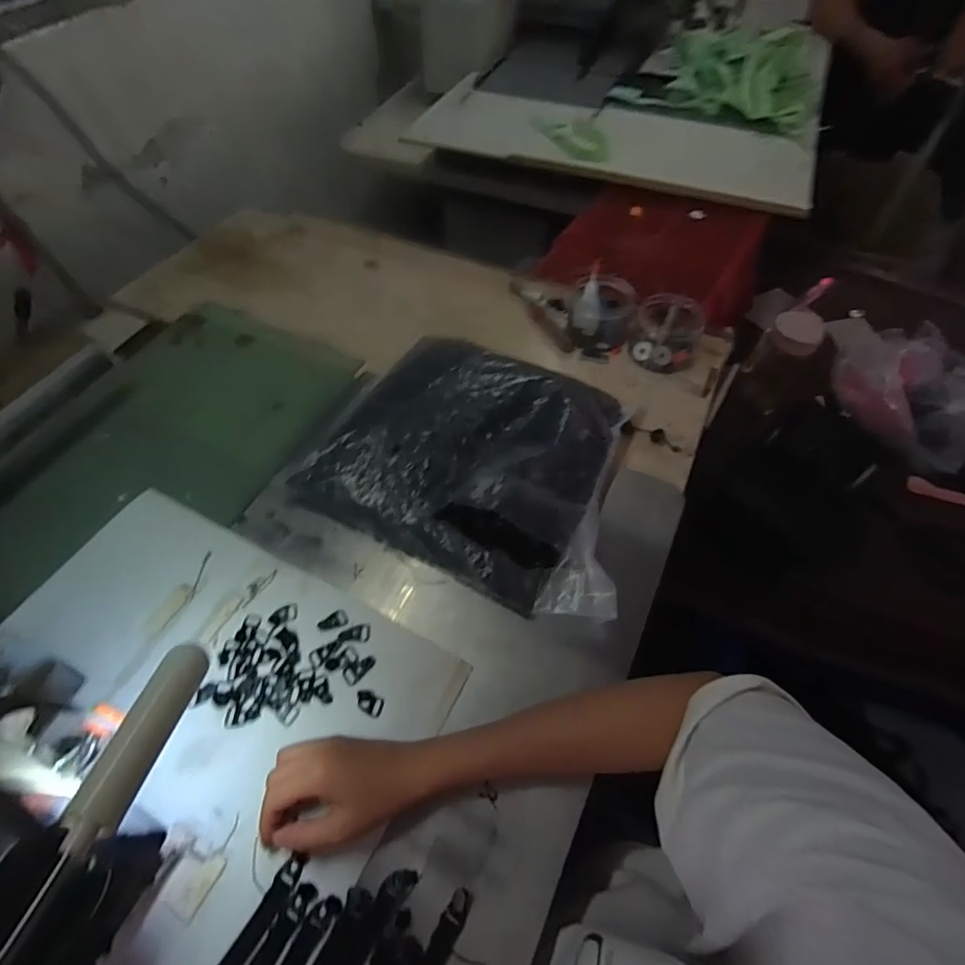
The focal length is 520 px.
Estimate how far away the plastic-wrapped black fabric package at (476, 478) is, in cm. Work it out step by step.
Edge pixels: (303, 460), (615, 615)
Actual size ≈ 36.8 cm
Size in pixels = √((615 − 303)² + (615 − 460)²) = 348 px
Depth = focal length × actual size ÷ size in pixels = 520 × 36.8 ÷ 348 = 55.0 cm
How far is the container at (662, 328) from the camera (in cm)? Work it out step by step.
Edge pixels: (666, 293), (666, 373)
Actual size ≈ 10.5 cm
Size in pixels = 373 − 293 = 80 px
Depth = focal length × actual size ÷ size in pixels = 520 × 10.5 ÷ 80 = 68.2 cm
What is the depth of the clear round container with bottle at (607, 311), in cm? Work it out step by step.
Edge pixels: (597, 262), (597, 359)
Actual size ≈ 12.9 cm
Size in pixels = 359 − 262 = 97 px
Depth = focal length × actual size ÷ size in pixels = 520 × 12.9 ÷ 97 = 69.2 cm
